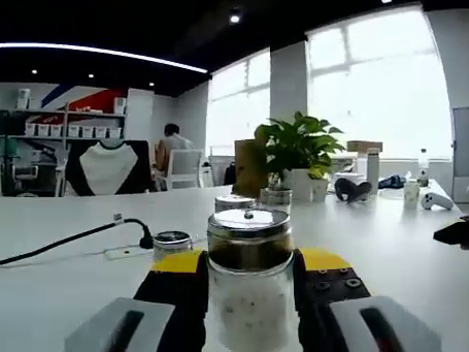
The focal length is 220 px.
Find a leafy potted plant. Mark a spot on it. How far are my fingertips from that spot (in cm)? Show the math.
Where the fingertips would meet: pixel (248, 238), depth ≈ 12.4 cm
Leafy potted plant: pixel (299, 148), depth ≈ 85.3 cm
Forward = object depth - fingertip depth = 85.3 - 12.4 = 72.9 cm
Right of the fingertips ≈ 18.9 cm
Down from the fingertips ≈ -7.9 cm
Total distance = √(forward² + right² + down²) = √(72.9² + 18.9² + (-7.9)²) = 75.7 cm
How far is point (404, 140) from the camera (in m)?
1.82
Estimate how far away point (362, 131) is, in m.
2.17
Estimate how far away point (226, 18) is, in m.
2.66
